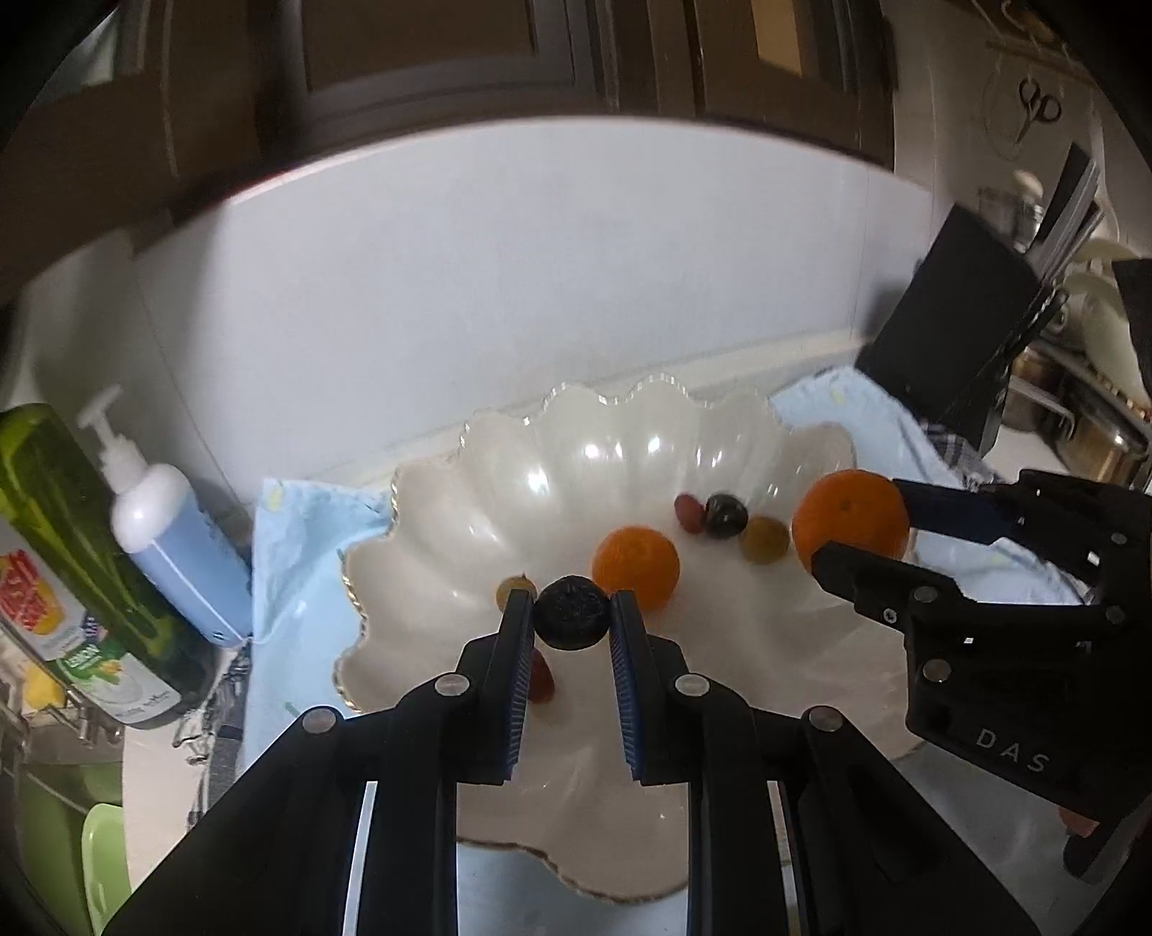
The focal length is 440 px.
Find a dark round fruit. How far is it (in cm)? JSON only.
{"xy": [569, 612], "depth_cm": 11.6}
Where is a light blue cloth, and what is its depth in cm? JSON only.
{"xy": [306, 618], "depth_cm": 23.7}
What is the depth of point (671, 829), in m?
0.117
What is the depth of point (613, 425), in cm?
28.8
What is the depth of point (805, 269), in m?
0.323
